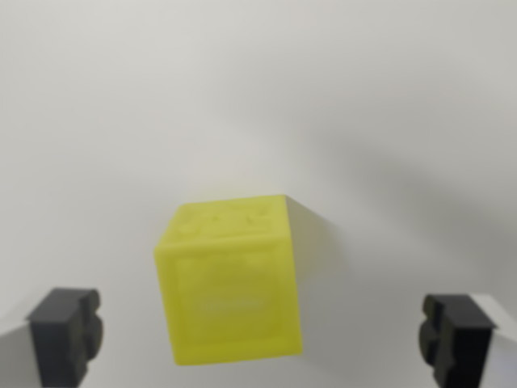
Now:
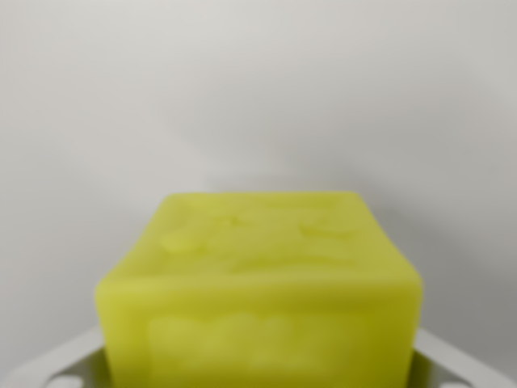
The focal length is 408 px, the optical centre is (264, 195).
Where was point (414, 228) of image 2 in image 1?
[353, 235]
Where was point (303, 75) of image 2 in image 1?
[253, 135]
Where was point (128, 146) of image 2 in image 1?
[133, 198]
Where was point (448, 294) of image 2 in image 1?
[387, 282]
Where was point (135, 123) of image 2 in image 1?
[136, 181]
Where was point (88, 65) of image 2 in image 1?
[98, 145]
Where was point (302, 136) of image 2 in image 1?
[259, 177]
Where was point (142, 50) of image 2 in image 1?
[135, 130]
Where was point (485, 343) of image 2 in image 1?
[422, 317]
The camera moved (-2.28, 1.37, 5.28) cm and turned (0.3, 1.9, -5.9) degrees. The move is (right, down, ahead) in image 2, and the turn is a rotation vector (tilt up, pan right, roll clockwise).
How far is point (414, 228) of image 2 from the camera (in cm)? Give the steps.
Match in image 1: (353, 235)
Lens distortion: small
With the camera's turn undone = (353, 235) rotated by (-0.3, -1.9, 5.9) degrees = (334, 245)
Disparity in x = 334 - 414 = -80 px
Pixels from centre = 334 - 264 = 70 px
Depth = (focal length * move right - pixels from centre * move ahead) / disparity = (408 * (-2.28) - 70 * 5.28) / (-80) = (-930.24 - 369.6) / (-80) = -1299.84 / (-80) = 16.2 cm
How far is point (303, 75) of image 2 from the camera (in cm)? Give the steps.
Match in image 1: (253, 135)
Lens distortion: small
With the camera's turn undone = (253, 135) rotated by (-0.3, -1.9, 5.9) degrees = (246, 136)
Disparity in y = 136 - 75 = 61 px
Pixels from centre = 136 - 195 = -59 px
Depth = (focal length * move down - pixels from centre * move ahead) / disparity = (408 * 1.37 - (-59) * 5.28) / 61 = (558.96 - (-311.52)) / 61 = 870.48 / 61 = 14.3 cm
